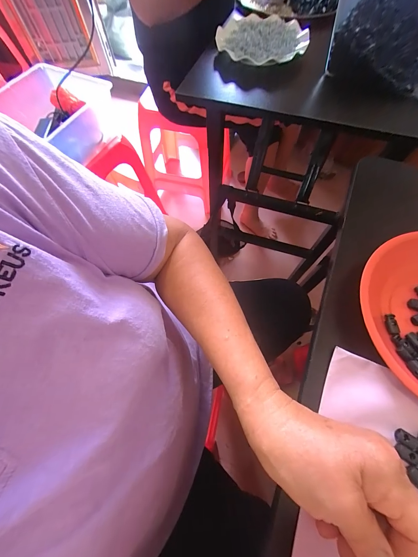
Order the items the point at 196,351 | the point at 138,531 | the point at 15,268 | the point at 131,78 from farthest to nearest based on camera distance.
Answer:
1. the point at 131,78
2. the point at 196,351
3. the point at 138,531
4. the point at 15,268

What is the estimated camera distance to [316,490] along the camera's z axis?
139 millimetres

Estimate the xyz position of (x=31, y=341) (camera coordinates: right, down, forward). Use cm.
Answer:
(-10.9, 3.9, 14.2)

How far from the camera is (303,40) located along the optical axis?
18.54 inches

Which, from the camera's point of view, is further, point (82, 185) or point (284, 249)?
point (284, 249)

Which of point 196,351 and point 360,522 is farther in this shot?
point 196,351

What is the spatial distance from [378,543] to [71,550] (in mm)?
194

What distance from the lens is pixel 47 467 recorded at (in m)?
0.145

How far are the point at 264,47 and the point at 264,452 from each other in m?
0.662

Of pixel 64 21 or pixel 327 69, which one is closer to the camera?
pixel 327 69

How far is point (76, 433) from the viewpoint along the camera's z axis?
158 millimetres

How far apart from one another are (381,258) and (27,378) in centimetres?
33.4

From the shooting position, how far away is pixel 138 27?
1.818ft

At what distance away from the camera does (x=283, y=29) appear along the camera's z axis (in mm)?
478

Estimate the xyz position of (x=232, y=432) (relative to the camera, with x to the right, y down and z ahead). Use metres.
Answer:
(0.086, 0.563, 0.850)

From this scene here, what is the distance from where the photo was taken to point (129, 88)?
155.5 cm

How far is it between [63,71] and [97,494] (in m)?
1.096

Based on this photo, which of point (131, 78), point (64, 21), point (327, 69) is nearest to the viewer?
point (327, 69)

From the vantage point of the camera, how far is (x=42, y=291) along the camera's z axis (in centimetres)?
14.5

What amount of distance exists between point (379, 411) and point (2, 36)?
2.368m

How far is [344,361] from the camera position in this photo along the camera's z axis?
9.12 inches

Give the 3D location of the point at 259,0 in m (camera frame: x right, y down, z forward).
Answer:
(0.127, -0.700, 0.586)

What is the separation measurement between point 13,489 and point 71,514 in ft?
0.145
